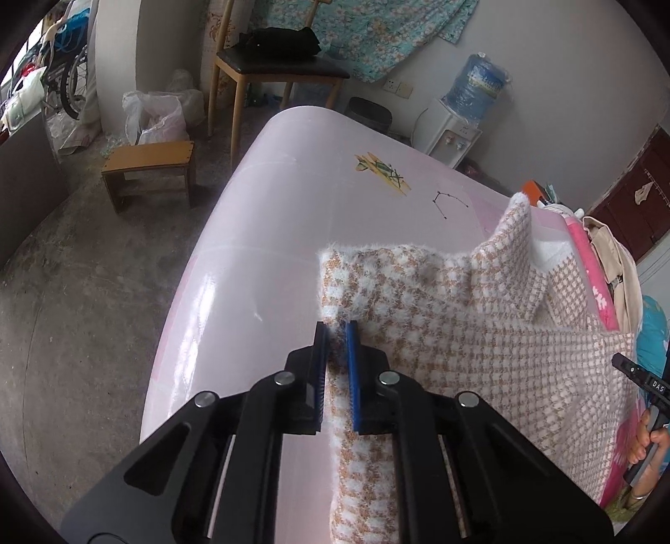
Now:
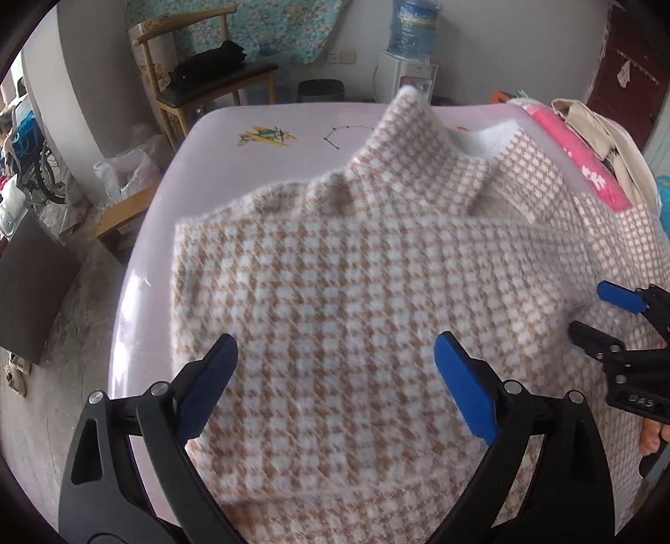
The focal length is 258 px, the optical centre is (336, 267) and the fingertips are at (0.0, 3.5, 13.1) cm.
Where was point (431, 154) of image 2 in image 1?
[521, 261]
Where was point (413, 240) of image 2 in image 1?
[507, 340]
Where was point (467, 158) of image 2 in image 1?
[535, 269]
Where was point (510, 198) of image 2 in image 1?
[551, 310]
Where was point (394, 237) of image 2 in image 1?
[499, 336]
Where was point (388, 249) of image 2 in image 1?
[494, 346]
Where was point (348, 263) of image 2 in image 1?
[474, 354]
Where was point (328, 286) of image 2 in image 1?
[462, 372]
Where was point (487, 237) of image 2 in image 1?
[542, 342]
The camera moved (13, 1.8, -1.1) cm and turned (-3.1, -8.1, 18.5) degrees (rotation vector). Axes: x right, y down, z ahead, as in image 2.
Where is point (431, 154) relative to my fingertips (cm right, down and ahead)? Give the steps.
Same point in image 1: (521, 261)
Lens distortion: too large to triangulate
Estimated depth ≈ 21.0 cm
Right of the camera ≈ 8.7 cm
Down from the camera ≈ -10.4 cm
From the fingertips = (right, down, depth) - fingertips = (8.7, -10.4, 21.0) - (0.0, 3.5, 13.1) = (8.7, -13.9, 7.9) cm
Between the fingers? no
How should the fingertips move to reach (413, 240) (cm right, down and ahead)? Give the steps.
Same point in image 1: (507, 340)
Lens distortion: too large to triangulate
Estimated depth ≈ 16.3 cm
Right of the camera = (x - centre x) * depth / focal length = (413 - 336) * 16.3 / 258 = 4.9 cm
Down from the camera = (y - centre y) * depth / focal length = (240 - 267) * 16.3 / 258 = -1.7 cm
From the fingertips = (right, down, depth) - fingertips = (4.9, -1.7, 16.3) - (0.0, 3.5, 13.1) = (4.9, -5.2, 3.2) cm
Between the fingers? no
